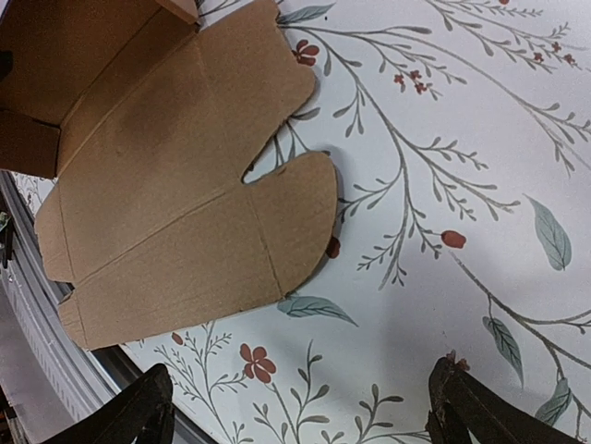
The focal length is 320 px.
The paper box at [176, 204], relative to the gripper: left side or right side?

left

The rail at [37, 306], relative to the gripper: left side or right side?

left

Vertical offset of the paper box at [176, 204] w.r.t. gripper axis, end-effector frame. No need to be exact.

up: 33 mm

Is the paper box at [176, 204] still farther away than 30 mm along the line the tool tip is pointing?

yes

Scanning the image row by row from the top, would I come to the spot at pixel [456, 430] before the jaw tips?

no

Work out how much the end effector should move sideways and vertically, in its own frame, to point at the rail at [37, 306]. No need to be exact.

left: 274 mm and down: 99 mm

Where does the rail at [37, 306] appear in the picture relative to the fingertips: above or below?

above

